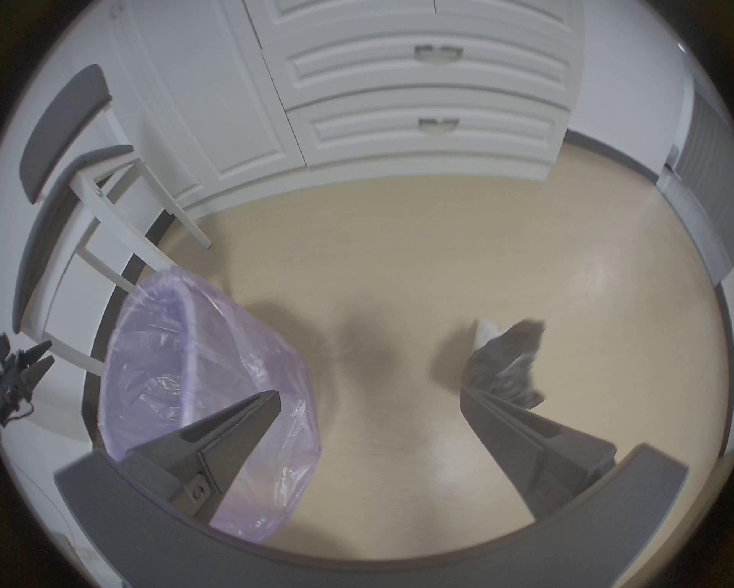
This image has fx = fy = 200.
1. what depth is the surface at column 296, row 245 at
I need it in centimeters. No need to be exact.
49 cm.
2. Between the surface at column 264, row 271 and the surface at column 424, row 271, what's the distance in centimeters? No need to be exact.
38 cm.
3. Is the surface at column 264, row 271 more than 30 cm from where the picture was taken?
Yes.
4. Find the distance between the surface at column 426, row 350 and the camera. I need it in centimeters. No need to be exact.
31 cm.
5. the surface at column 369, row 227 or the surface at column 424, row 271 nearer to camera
The surface at column 424, row 271.
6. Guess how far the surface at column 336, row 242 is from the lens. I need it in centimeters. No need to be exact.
46 cm.
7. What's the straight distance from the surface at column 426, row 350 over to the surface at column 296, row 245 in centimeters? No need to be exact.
39 cm.
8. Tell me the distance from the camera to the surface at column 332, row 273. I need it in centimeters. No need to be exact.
42 cm.
